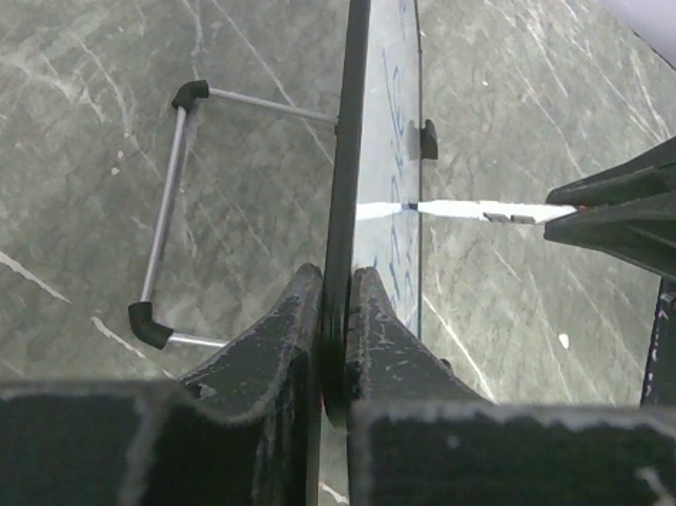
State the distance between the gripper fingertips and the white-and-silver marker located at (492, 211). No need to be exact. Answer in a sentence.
Right now, the white-and-silver marker located at (492, 211) is 16 cm from the gripper tips.
